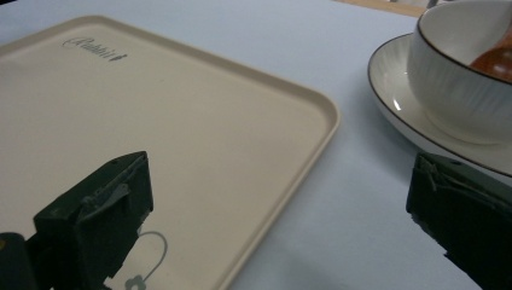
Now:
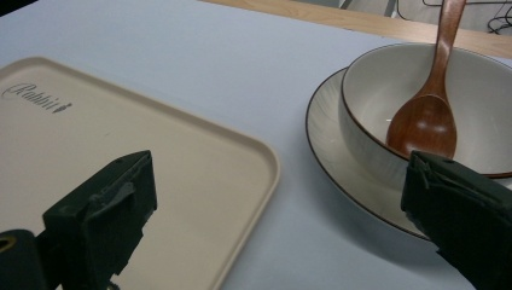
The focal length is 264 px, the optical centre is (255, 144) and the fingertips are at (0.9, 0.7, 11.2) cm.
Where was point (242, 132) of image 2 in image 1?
[299, 85]
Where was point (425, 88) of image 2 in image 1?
[503, 41]
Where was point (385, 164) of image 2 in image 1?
[470, 93]
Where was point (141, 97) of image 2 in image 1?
[195, 51]
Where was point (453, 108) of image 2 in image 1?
out of view
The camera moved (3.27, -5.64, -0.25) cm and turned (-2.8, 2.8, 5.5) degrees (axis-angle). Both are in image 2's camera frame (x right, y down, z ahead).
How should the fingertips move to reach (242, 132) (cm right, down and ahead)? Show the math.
Same point in image 1: (299, 85)
Lens distortion: small
Corrected for the turn = (299, 85) rotated by (2.8, -2.8, -5.5) degrees = (280, 68)
Parallax in y = 68 - 132 = -64 px
Pixels from centre = 68 - 144 = -76 px
Depth = (focal length · move down - pixels from centre · move ahead) / parallax = (264 · (-5.64) - (-76) · (-0.25)) / (-64) = (-1488.96 - 19) / (-64) = -1507.96 / (-64) = 23.6 cm
Right of the camera = (x - centre x) · depth / focal length = (242 - 255) · 23.6 / 264 = -1.2 cm
Down from the camera = (y - centre y) · depth / focal length = (132 - 144) · 23.6 / 264 = -1.1 cm
Offset = (right, down, depth) - fingertips = (-1.2, -1.1, 23.6) - (0.9, 0.7, 11.2) = (-2.1, -1.8, 12.4) cm
Between the fingers? no
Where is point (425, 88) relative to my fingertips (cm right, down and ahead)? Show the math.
Same point in image 1: (503, 41)
Lens distortion: small
Corrected for the turn = (503, 41) rotated by (2.8, -2.8, -5.5) degrees = (474, 8)
Parallax in y = 8 - 88 = -80 px
Pixels from centre = 8 - 144 = -136 px
Depth = (focal length · move down - pixels from centre · move ahead) / parallax = (264 · (-5.64) - (-136) · (-0.25)) / (-80) = (-1488.96 - 34) / (-80) = -1522.96 / (-80) = 19.0 cm
Right of the camera ≈ 12.4 cm
Down from the camera ≈ -4.1 cm
Offset = (right, down, depth) - fingertips = (12.4, -4.1, 19.0) - (0.9, 0.7, 11.2) = (11.5, -4.8, 7.8) cm
Between the fingers? no
